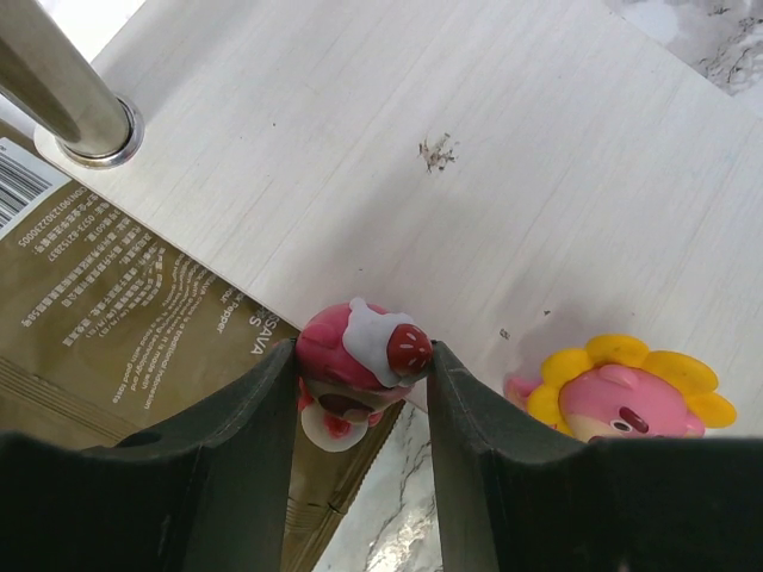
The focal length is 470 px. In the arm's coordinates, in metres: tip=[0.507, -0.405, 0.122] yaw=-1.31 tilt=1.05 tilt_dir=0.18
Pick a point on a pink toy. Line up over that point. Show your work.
Pink toy: at (364, 354)
Going straight down, the gripper lands at: (364, 350)
Offset right in the image ≈ -0.002 m
Offset up in the image ≈ -0.003 m
Image right, in the arm's axes = (cos(yaw), sin(yaw)) = (cos(-1.31), sin(-1.31)) = (0.258, -0.966)
Image up, in the arm's axes = (-sin(yaw), cos(yaw)) = (0.966, 0.258)
Move = offset right × image right + offset up × image up = -0.002 × (0.258, -0.966) + (-0.003) × (0.966, 0.258) = (-0.003, 0.001) m
Goal = tip + move = (0.507, -0.405) + (-0.003, 0.001) = (0.504, -0.404) m
Distance to move = √((-0.003)² + 0.001²) = 0.003 m
Lined up to begin with (within 0.02 m)? 0.003 < 0.02, so yes
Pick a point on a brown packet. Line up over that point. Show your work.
Brown packet: at (121, 333)
Going straight down, the gripper lands at: (364, 350)
Offset right in the image ≈ -0.101 m
Offset up in the image ≈ 0.009 m
Image right, in the arm's axes = (cos(yaw), sin(yaw)) = (cos(-1.31), sin(-1.31)) = (0.258, -0.966)
Image up, in the arm's axes = (-sin(yaw), cos(yaw)) = (0.966, 0.258)
Move = offset right × image right + offset up × image up = -0.101 × (0.258, -0.966) + 0.009 × (0.966, 0.258) = (-0.017, 0.100) m
Goal = tip + move = (0.507, -0.405) + (-0.017, 0.100) = (0.490, -0.305) m
Distance to move = √((-0.017)² + 0.100²) = 0.101 m
Lined up to begin with (within 0.02 m)? 0.101 ≥ 0.02, so no
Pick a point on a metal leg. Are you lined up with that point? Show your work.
Metal leg: at (49, 80)
Going straight down, the gripper lands at: (364, 350)
Offset right in the image ≈ -0.092 m
Offset up in the image ≈ 0.075 m
Image right, in the arm's axes = (cos(yaw), sin(yaw)) = (cos(-1.31), sin(-1.31)) = (0.258, -0.966)
Image up, in the arm's axes = (-sin(yaw), cos(yaw)) = (0.966, 0.258)
Move = offset right × image right + offset up × image up = -0.092 × (0.258, -0.966) + 0.075 × (0.966, 0.258) = (0.049, 0.108) m
Goal = tip + move = (0.507, -0.405) + (0.049, 0.108) = (0.556, -0.297) m
Distance to move = √(0.049² + 0.108²) = 0.119 m
Lined up (within 0.02 m)? 0.119 ≥ 0.02, so no
